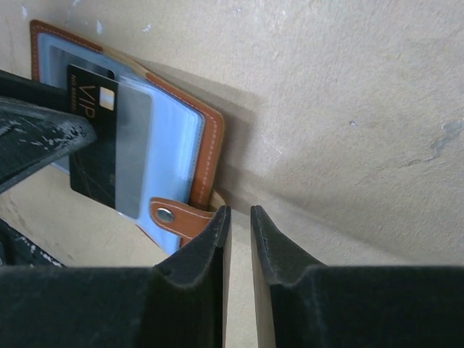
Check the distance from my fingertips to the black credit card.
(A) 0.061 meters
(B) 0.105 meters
(B) 0.105 meters
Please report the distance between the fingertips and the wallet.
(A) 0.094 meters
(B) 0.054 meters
(B) 0.054 meters
